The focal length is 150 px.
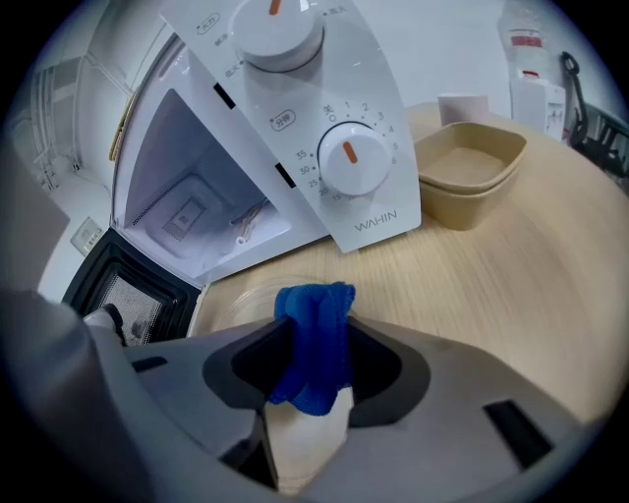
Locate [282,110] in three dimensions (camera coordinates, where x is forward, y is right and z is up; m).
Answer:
(0.061, -0.018, 0.073)

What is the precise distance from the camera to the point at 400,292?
0.113m

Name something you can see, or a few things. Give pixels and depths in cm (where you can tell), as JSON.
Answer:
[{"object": "open microwave", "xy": [324, 129], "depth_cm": 6.7}, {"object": "bench", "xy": [511, 296]}, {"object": "glass turntable plate", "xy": [240, 302]}, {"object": "blue cloth", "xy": [313, 335], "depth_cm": 8.4}]

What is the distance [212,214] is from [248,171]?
0.362 meters

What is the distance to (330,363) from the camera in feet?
0.256

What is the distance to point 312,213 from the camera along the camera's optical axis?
0.494ft

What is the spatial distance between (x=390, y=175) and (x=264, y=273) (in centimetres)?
20.6

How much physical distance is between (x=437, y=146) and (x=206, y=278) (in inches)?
17.87

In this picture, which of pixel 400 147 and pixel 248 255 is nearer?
pixel 400 147

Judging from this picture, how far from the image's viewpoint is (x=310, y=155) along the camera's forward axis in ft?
0.264

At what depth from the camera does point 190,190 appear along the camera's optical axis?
1.055 ft

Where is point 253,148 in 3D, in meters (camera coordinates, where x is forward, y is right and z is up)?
(0.102, -0.052, 0.080)

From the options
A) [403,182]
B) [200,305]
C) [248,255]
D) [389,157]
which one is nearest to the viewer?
[389,157]

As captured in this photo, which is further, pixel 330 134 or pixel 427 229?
pixel 427 229

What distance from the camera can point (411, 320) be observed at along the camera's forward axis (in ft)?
0.313

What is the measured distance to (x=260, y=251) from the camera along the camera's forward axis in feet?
0.647

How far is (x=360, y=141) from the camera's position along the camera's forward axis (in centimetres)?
6.1

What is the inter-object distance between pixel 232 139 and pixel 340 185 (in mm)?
98
